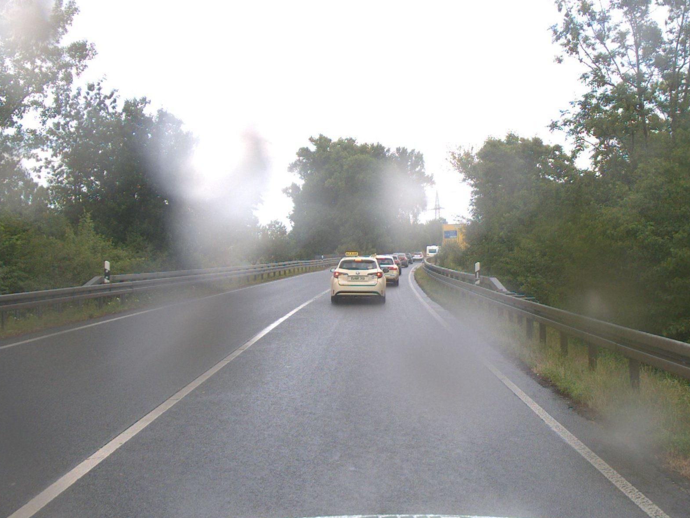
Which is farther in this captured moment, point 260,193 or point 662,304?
point 260,193

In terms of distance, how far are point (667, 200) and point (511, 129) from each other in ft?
102

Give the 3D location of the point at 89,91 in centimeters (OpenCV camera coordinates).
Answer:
(-1243, -779, 3504)

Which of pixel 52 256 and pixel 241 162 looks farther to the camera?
pixel 241 162

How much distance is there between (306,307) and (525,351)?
427 inches

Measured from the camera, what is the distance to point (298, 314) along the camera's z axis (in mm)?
18335

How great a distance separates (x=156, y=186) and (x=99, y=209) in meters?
2.92

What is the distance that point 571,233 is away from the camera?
18502mm

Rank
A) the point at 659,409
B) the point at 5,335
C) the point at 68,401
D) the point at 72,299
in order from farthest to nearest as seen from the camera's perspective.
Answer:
1. the point at 72,299
2. the point at 5,335
3. the point at 68,401
4. the point at 659,409

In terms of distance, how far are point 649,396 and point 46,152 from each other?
3222 cm

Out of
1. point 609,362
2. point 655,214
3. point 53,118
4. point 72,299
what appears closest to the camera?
point 609,362

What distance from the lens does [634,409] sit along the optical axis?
6.37 meters

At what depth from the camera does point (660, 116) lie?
887 inches

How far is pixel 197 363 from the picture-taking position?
10100 mm

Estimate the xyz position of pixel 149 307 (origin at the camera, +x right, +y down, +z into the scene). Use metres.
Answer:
(-5.58, 1.31, 20.46)

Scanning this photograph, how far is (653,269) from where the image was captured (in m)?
9.94

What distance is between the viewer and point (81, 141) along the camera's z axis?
37.8 m

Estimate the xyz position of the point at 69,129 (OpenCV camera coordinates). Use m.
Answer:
(-12.94, -5.81, 33.86)

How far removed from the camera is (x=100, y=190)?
34.3 metres

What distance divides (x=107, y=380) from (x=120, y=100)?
1143 inches

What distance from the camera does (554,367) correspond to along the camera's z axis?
344 inches

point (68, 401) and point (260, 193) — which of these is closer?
point (68, 401)

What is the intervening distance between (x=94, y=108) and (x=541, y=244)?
23182 mm
